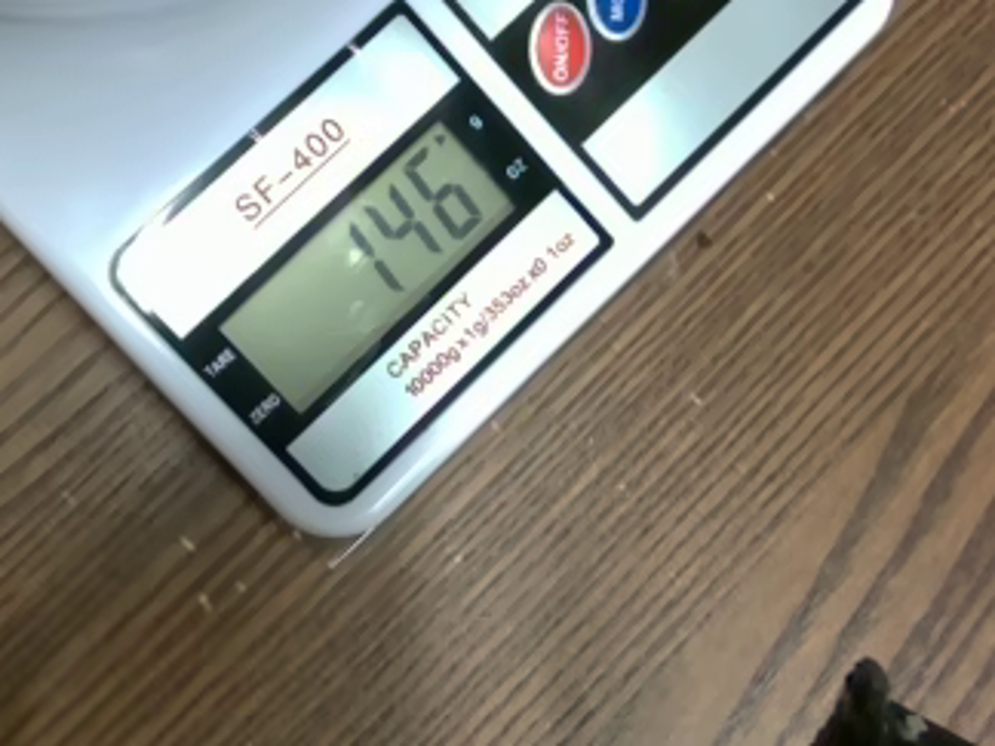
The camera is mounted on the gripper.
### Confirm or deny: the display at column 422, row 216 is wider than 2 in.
no

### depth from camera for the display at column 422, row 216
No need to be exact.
17 cm

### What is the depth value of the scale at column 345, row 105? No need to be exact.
17 cm

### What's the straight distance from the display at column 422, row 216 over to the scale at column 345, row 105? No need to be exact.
2 cm

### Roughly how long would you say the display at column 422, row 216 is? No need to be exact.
5 cm

